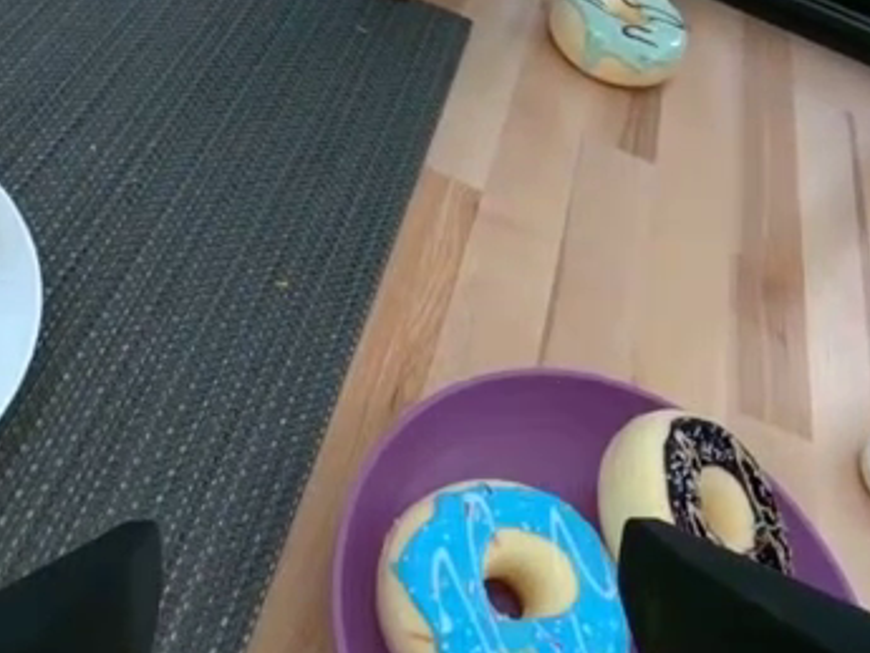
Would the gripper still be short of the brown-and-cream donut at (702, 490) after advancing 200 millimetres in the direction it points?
no

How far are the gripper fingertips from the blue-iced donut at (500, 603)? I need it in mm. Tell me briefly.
My estimate: 169 millimetres.

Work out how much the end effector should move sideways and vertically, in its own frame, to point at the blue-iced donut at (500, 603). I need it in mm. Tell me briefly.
Move 47 millimetres to the right and 92 millimetres down.

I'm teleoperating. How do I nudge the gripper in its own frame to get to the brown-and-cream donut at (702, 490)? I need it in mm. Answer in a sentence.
Go 117 millimetres to the right, 60 millimetres down and 154 millimetres forward.

